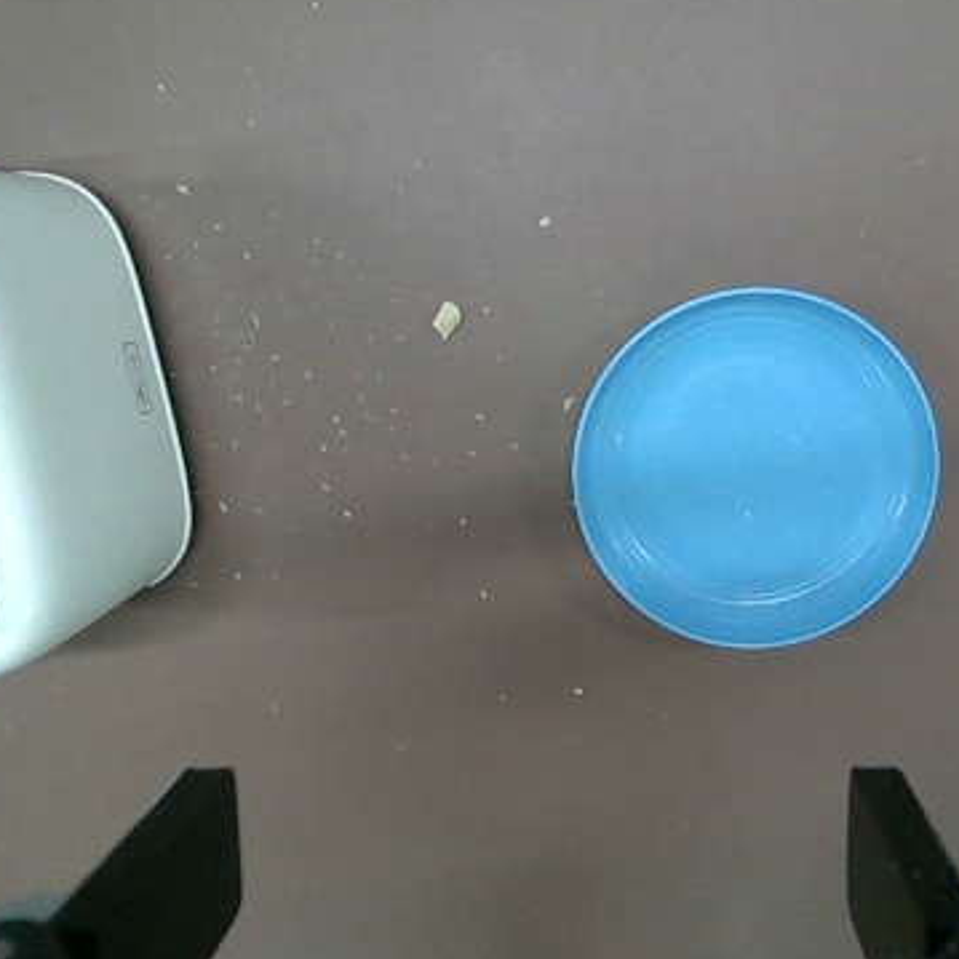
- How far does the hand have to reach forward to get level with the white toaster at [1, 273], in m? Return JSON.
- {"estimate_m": 0.274}
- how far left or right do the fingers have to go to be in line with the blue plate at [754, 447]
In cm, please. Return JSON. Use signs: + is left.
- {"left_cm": -8.8}
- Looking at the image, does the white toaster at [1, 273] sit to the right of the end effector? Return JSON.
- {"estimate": false}
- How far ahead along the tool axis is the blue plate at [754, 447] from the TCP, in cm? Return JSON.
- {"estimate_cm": 41.1}
